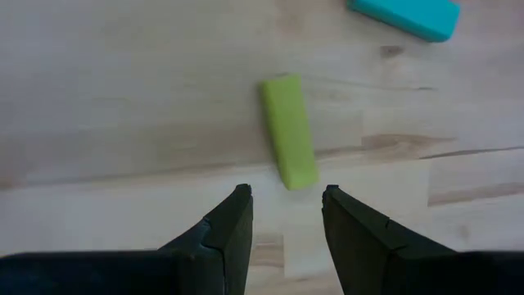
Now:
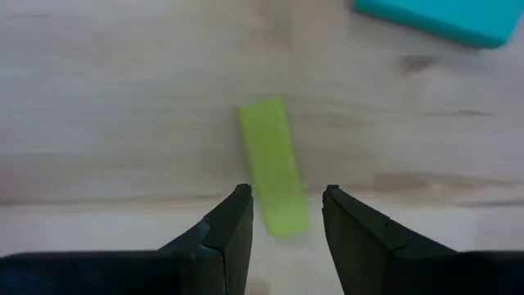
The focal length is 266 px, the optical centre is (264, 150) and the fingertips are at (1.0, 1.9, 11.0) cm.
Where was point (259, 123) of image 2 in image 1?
[281, 96]
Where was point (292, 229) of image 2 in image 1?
[307, 183]
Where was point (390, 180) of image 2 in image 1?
[371, 141]
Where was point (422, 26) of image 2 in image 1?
[396, 24]
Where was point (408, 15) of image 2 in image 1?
[388, 15]
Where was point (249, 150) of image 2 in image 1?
[273, 119]
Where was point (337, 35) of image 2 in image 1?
[334, 28]
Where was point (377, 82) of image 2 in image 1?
[363, 65]
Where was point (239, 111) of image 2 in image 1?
[264, 87]
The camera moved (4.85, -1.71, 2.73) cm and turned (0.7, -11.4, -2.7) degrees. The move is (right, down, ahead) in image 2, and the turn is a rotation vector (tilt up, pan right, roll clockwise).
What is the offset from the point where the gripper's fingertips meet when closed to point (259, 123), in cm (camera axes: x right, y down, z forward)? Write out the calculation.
Match in image 1: (281, 96)
Lens distortion: small
With the camera's turn undone = (281, 96) rotated by (-0.7, 11.4, 2.7) degrees = (338, 100)
Shift in x = 338 - 259 = 79 px
Pixels from centre = 338 - 264 = 74 px
Depth = (focal length * move right - pixels from centre * move ahead) / shift = (266 * 4.85 - 74 * 2.73) / 79 = (1290.1 - 202.02) / 79 = 1088.08 / 79 = 13.8 cm
Right of the camera = (x - centre x) * depth / focal length = (259 - 264) * 13.8 / 266 = -0.3 cm
Down from the camera = (y - centre y) * depth / focal length = (123 - 150) * 13.8 / 266 = -1.4 cm
From the fingertips = (right, down, depth) - fingertips = (-0.3, -1.4, 13.8) - (1.0, 1.9, 11.0) = (-1.3, -3.3, 2.8) cm
Would the fingertips close on that exact spot? no
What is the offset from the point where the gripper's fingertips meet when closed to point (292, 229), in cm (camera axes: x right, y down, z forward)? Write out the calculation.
Match in image 1: (307, 183)
Lens distortion: small
With the camera's turn undone = (307, 183) rotated by (-0.7, 11.4, 2.7) degrees = (362, 192)
Shift in x = 362 - 292 = 70 px
Pixels from centre = 362 - 264 = 98 px
Depth = (focal length * move right - pixels from centre * move ahead) / shift = (266 * 4.85 - 98 * 2.73) / 70 = (1290.1 - 267.54) / 70 = 1022.56 / 70 = 14.6 cm
Right of the camera = (x - centre x) * depth / focal length = (292 - 264) * 14.6 / 266 = 1.5 cm
Down from the camera = (y - centre y) * depth / focal length = (229 - 150) * 14.6 / 266 = 4.3 cm
From the fingertips = (right, down, depth) - fingertips = (1.5, 4.3, 14.6) - (1.0, 1.9, 11.0) = (0.5, 2.4, 3.6) cm
Would the fingertips close on that exact spot? no
